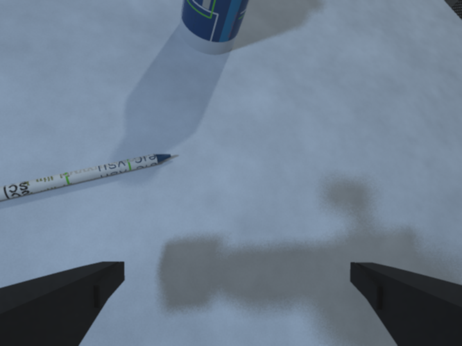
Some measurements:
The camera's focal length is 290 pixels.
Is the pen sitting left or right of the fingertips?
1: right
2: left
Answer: 2
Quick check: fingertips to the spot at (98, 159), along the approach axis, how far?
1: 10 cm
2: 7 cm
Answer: 2
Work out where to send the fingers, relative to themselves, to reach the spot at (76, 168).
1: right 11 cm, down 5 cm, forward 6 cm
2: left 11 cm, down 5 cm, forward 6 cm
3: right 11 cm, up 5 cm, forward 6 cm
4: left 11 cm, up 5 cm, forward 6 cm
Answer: 4
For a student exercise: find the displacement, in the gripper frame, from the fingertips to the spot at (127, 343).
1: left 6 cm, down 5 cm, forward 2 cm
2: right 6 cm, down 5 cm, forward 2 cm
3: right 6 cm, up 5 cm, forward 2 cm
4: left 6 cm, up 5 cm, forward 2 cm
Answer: 1
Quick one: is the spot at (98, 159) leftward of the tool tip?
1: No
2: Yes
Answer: 2
